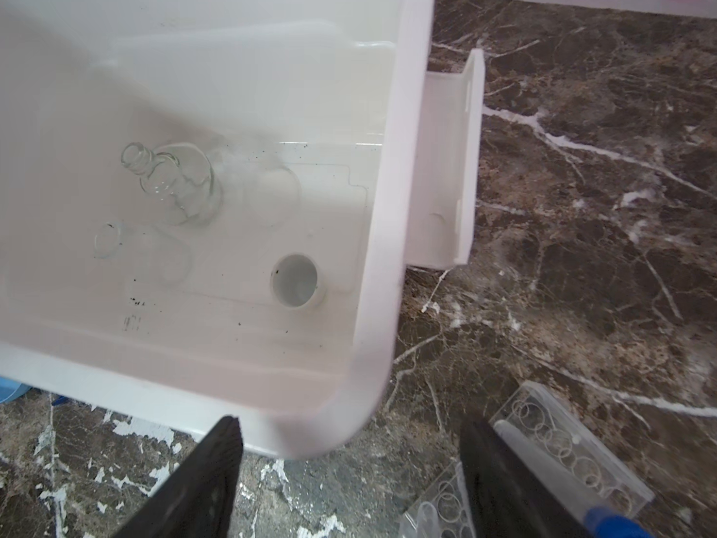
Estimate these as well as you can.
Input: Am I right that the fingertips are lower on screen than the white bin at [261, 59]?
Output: yes
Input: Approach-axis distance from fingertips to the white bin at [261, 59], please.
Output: 22.7 cm
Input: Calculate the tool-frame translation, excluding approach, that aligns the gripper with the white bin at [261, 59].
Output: 6.3 cm left, 9.6 cm up
